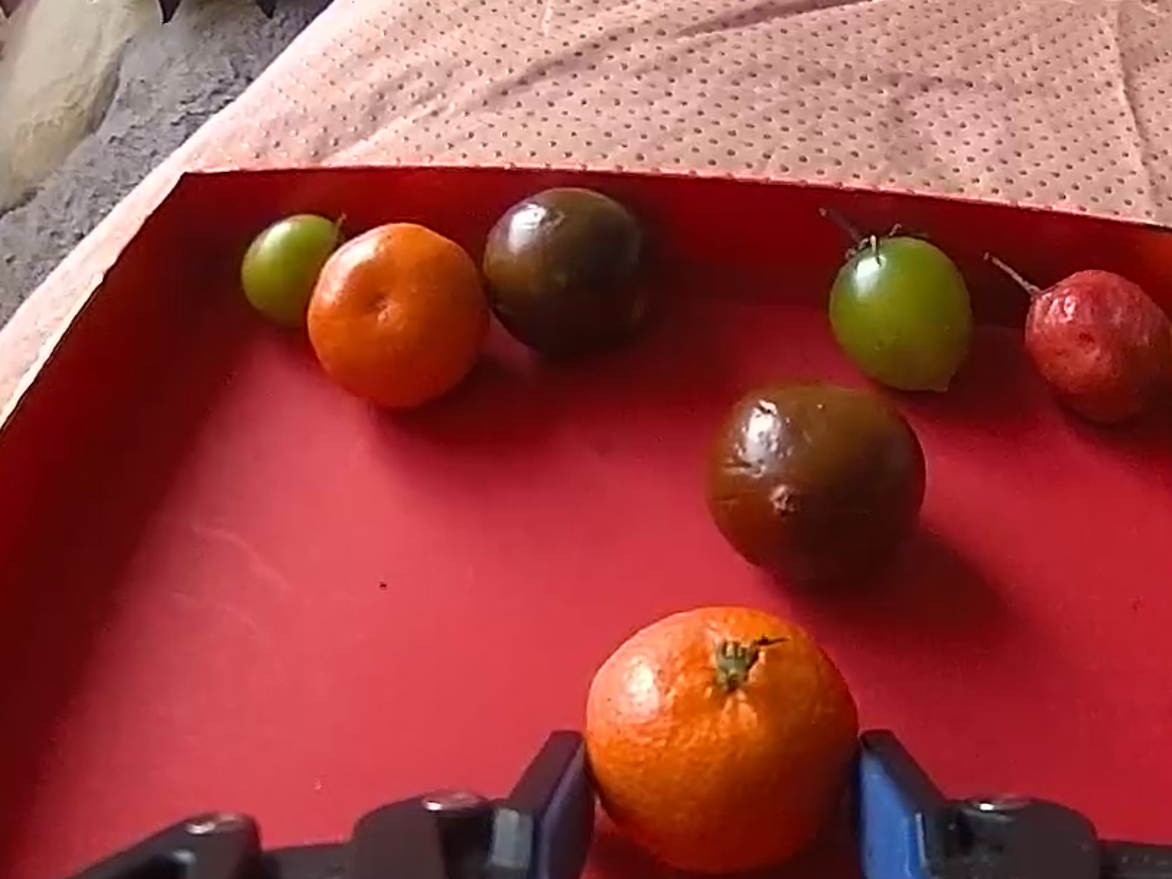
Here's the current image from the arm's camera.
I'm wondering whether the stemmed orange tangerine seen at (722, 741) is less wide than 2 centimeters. nope
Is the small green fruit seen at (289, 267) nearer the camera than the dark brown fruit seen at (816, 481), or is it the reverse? the dark brown fruit
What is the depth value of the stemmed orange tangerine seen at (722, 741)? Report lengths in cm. approximately 14.0 centimeters
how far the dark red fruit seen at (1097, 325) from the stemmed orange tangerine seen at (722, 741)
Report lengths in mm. approximately 132 millimeters
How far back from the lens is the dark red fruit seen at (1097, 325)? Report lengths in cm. approximately 21.9 centimeters
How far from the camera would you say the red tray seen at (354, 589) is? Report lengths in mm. approximately 202 millimeters
